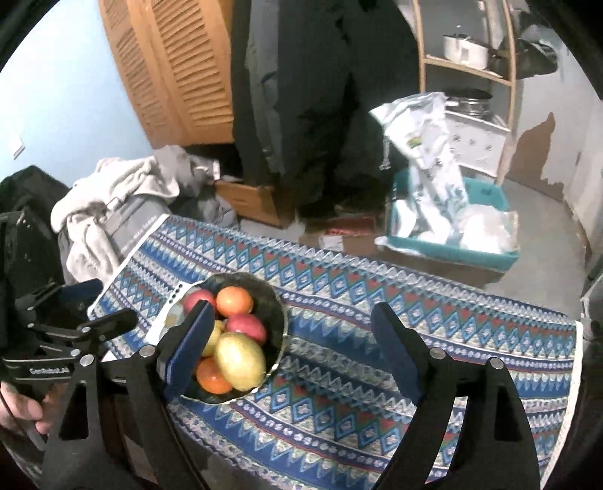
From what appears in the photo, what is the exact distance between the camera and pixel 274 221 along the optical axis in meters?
0.999

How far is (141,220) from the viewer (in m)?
0.600

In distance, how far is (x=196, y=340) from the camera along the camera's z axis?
0.091m

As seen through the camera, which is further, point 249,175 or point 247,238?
point 249,175

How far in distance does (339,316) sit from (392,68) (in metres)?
0.567

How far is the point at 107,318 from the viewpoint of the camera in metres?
0.122

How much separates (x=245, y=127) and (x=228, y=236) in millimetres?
324

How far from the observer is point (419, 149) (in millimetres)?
410

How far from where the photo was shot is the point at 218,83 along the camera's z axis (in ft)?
1.955

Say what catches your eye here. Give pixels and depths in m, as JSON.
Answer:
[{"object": "bowl", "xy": [273, 302], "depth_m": 0.367}]

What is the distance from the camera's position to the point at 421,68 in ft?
1.401

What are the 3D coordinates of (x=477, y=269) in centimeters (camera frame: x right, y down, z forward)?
(43.6, 6.1, 41.6)

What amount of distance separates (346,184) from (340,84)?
0.989 feet

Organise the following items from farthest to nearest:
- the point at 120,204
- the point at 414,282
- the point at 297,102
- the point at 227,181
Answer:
the point at 227,181, the point at 120,204, the point at 297,102, the point at 414,282

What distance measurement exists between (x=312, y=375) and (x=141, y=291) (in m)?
0.456

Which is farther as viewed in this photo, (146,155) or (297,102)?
(146,155)

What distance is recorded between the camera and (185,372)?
77 millimetres

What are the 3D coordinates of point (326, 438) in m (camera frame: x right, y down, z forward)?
(0.049, 0.268, 0.235)
